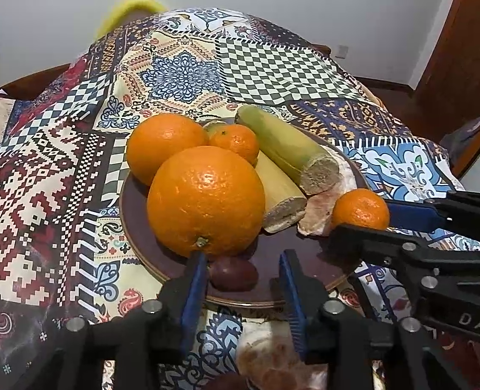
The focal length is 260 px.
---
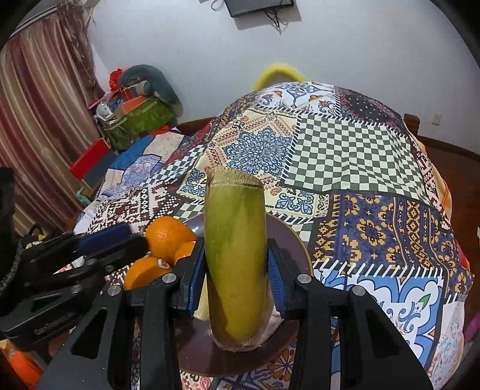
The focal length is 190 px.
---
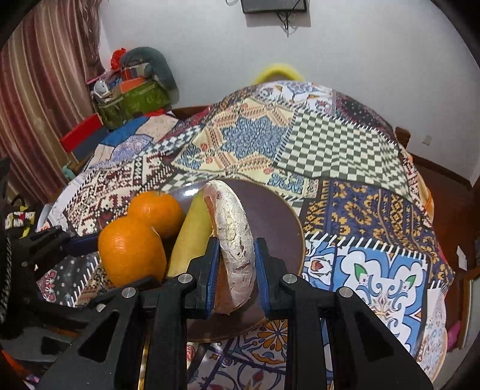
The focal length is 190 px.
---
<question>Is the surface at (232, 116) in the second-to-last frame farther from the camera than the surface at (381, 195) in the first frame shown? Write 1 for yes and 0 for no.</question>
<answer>1</answer>
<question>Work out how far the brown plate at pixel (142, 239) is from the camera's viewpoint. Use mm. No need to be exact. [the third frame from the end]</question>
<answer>~154 millimetres</answer>
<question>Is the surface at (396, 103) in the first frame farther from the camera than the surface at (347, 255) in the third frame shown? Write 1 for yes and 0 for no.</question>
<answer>1</answer>
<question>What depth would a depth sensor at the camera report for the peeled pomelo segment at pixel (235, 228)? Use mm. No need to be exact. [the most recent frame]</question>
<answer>~109 millimetres</answer>
